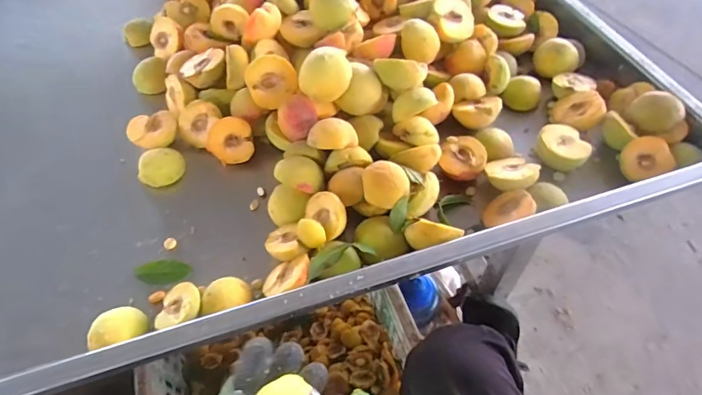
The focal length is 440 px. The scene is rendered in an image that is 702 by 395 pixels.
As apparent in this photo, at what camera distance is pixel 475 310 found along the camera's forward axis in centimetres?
71.7

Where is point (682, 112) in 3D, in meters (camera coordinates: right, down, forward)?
(0.422, -0.108, 0.554)

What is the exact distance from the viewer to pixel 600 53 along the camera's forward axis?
66.8 centimetres

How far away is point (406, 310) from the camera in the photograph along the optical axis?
0.595 meters

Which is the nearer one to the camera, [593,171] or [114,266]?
[114,266]

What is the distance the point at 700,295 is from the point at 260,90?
95.7cm

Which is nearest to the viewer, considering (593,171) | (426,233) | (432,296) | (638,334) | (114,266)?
(426,233)

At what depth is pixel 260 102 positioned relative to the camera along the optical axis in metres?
0.575

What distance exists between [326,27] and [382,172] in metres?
0.263

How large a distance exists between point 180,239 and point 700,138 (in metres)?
0.666

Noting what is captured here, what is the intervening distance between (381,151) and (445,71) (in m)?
0.194

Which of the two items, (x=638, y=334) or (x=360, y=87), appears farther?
(x=638, y=334)

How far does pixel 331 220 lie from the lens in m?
0.490

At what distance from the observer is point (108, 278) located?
19.82 inches

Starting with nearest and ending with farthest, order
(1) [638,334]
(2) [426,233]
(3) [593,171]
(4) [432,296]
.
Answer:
(2) [426,233] < (3) [593,171] < (4) [432,296] < (1) [638,334]

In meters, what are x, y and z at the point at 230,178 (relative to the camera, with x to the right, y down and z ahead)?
(-0.164, -0.026, 0.592)

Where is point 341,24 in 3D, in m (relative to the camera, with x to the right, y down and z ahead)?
(-0.013, -0.246, 0.618)

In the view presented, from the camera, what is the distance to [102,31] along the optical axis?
0.804 meters

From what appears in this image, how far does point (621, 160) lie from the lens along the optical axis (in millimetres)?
557

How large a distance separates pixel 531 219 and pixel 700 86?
52.14 inches

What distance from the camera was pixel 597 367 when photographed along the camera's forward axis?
2.669 feet

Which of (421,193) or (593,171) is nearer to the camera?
(421,193)

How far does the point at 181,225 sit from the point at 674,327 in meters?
0.925
